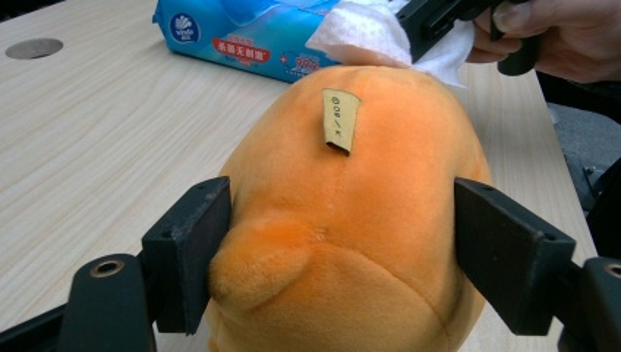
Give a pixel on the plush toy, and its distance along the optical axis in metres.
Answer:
[352,220], 0.075 metres

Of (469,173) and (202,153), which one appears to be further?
(202,153)

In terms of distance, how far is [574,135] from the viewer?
1362mm

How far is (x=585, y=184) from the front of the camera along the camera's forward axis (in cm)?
116.5

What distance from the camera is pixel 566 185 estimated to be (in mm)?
241

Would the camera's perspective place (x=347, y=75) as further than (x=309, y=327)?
Yes

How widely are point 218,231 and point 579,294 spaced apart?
8.0 cm

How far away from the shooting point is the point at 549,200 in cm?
22.9

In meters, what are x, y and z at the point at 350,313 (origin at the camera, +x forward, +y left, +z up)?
(0.069, -0.009, -0.030)

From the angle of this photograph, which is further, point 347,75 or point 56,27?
point 56,27

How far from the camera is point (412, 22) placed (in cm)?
13.8

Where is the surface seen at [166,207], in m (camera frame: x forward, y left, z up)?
(0.201, 0.091, -0.020)

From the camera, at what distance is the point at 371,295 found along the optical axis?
70mm

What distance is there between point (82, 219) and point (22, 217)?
0.113ft

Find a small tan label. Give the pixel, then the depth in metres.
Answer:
[337,121], 0.084 metres

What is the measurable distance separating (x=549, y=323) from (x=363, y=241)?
0.144 feet

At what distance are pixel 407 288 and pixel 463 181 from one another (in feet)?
0.123

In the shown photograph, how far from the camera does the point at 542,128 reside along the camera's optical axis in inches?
11.46

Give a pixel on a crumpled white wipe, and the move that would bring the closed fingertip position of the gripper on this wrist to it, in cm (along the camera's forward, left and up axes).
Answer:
(362, 33), offset (0.7, -1.0, 6.2)

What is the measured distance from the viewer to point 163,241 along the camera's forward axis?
0.207 ft
